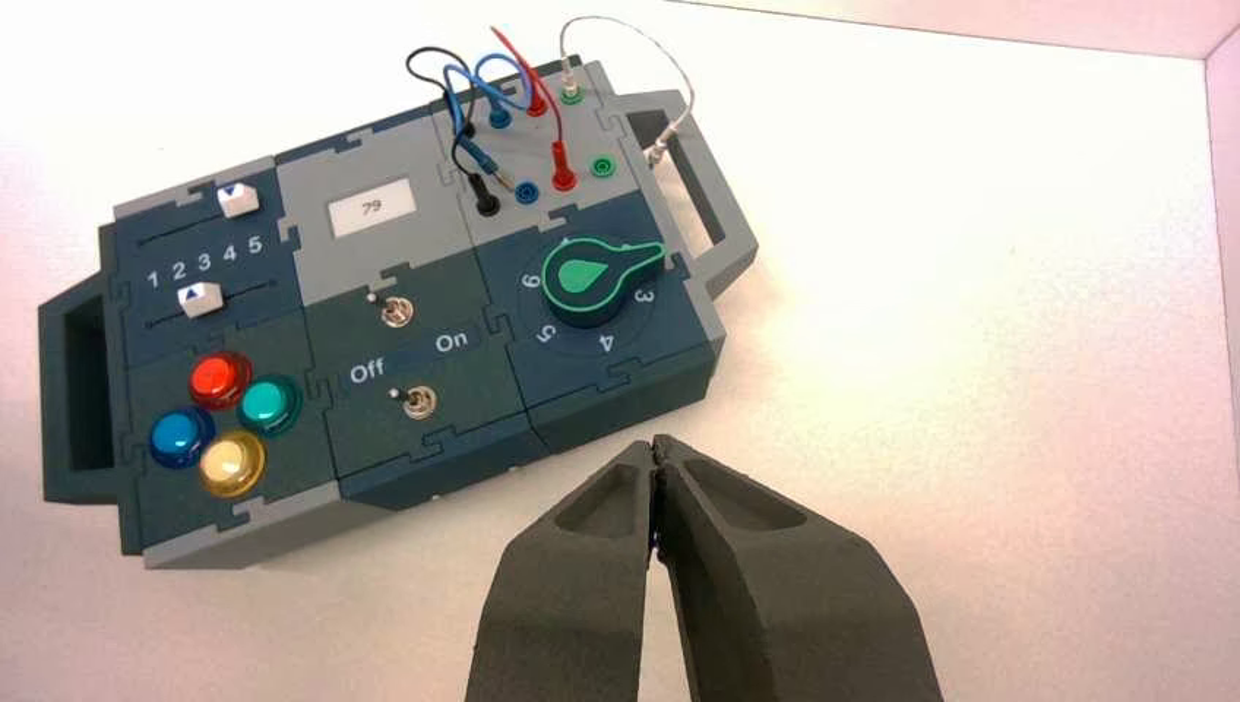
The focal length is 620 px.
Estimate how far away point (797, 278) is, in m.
0.421
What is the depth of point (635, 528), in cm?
9.0
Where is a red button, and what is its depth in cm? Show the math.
Location: (221, 373)
Edge pixels: (190, 380), (249, 380)
Span in pixels = 249 - 190 = 59 px
Physical span ~ 2.9 cm
Depth = focal length * physical span / span in pixels = 620 * 2.9 / 59 = 30.5 cm
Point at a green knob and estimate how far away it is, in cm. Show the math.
Location: (595, 271)
Edge pixels: (541, 282), (642, 282)
Span in pixels = 642 - 541 = 101 px
Physical span ~ 5.2 cm
Depth = focal length * physical span / span in pixels = 620 * 5.2 / 101 = 31.9 cm
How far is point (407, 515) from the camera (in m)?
0.384
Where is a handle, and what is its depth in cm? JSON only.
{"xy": [79, 474], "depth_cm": 31.7}
